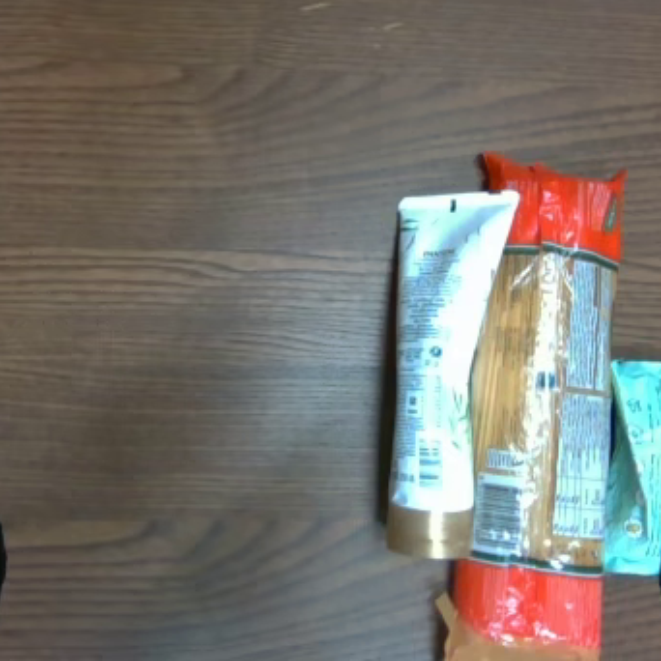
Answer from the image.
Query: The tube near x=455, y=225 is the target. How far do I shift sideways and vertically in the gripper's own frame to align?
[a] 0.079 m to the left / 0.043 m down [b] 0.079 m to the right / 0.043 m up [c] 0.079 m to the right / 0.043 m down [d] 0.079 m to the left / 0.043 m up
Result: [c]
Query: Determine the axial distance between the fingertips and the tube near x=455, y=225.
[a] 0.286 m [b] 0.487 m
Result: [a]
